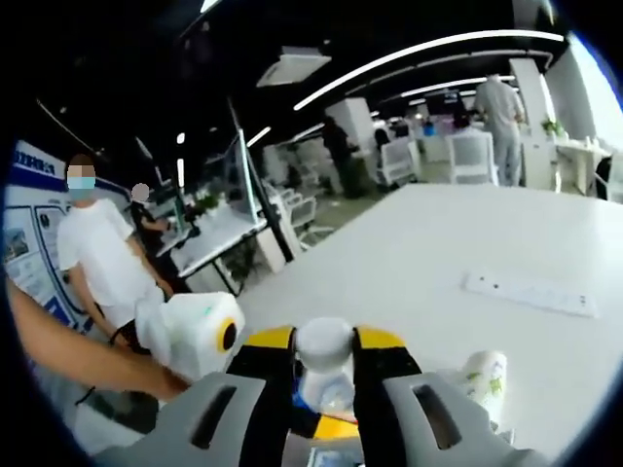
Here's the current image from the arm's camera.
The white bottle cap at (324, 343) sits 4 in from the camera.
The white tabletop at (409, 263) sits 16 in from the camera.
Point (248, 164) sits 24 in from the camera.
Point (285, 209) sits 84 in from the camera.
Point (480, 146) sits 51 in from the camera.
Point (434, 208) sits 23 in from the camera.
